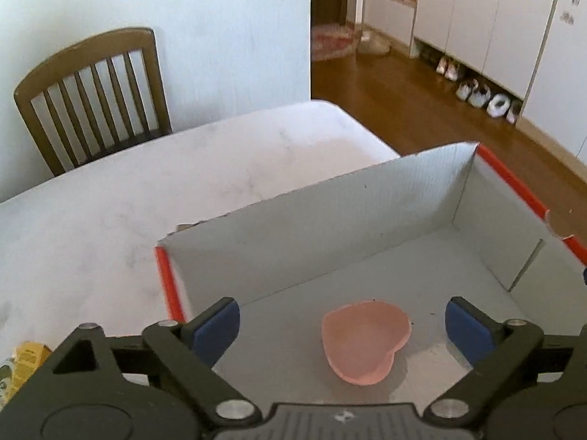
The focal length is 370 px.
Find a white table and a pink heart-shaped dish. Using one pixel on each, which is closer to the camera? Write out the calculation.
White table: pixel (103, 202), depth ≈ 38.6 cm
Pink heart-shaped dish: pixel (365, 341), depth ≈ 27.8 cm
Compare the depths: 27.8 < 38.6
Closer to the camera: pink heart-shaped dish
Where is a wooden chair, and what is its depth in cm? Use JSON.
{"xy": [93, 95], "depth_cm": 87.2}
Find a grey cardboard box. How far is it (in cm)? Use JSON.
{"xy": [328, 227], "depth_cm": 29.6}
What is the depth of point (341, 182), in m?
0.27
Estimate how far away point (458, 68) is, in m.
2.18
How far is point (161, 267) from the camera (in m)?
0.21
